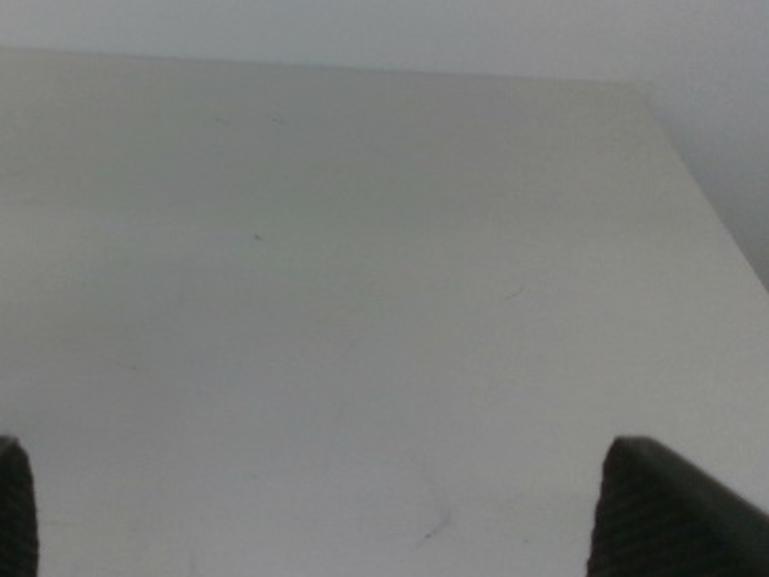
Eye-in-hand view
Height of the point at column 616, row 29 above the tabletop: 34 mm.
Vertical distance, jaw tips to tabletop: 141 mm.
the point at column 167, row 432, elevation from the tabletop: 0 mm.
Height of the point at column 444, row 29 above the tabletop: 27 mm.
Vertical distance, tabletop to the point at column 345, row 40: 16 mm.
